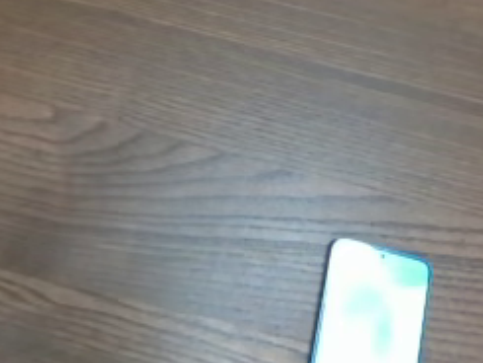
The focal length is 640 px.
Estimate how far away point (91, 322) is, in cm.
44.6
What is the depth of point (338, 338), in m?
0.451
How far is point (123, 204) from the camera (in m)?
0.473
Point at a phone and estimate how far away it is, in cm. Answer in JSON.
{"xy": [369, 346], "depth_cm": 45.1}
